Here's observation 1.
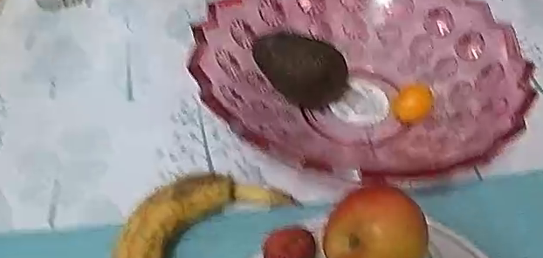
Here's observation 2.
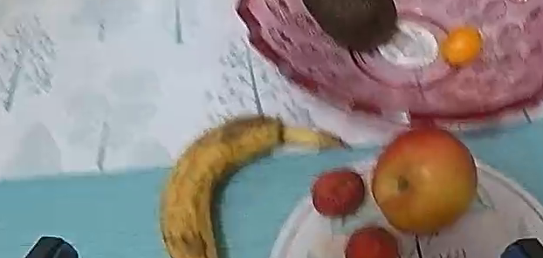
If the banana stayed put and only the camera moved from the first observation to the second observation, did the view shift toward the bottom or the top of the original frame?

The bottom

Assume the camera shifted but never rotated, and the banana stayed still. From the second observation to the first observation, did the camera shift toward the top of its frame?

Yes

